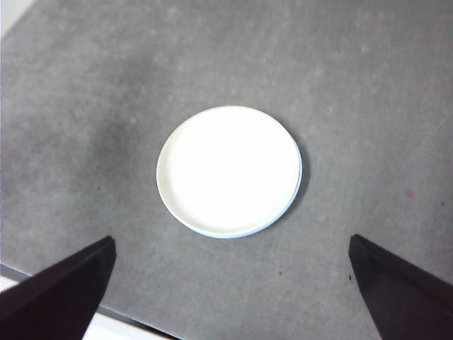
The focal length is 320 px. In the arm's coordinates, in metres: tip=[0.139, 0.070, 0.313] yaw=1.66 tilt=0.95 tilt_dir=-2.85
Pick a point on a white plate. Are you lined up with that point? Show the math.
White plate: pixel (228, 171)
Going straight down, the gripper lands at: (299, 326)
Offset right in the image: about -0.081 m
Offset up in the image: about 0.206 m
Image right, in the arm's axes = (cos(yaw), sin(yaw)) = (cos(1.66), sin(1.66)) = (-0.089, 0.996)
Image up, in the arm's axes = (-sin(yaw), cos(yaw)) = (-0.996, -0.089)
Move = offset right * image right + offset up * image up = -0.081 * (-0.089, 0.996) + 0.206 * (-0.996, -0.089) = (-0.198, -0.099) m
Target = tip + move = (0.139, 0.070) + (-0.198, -0.099) = (-0.059, -0.029) m
Length of the move = sqrt((-0.198)^2 + (-0.099)^2) = 0.221 m
Lined up (within 0.02 m)? 0.221 >= 0.02, so no
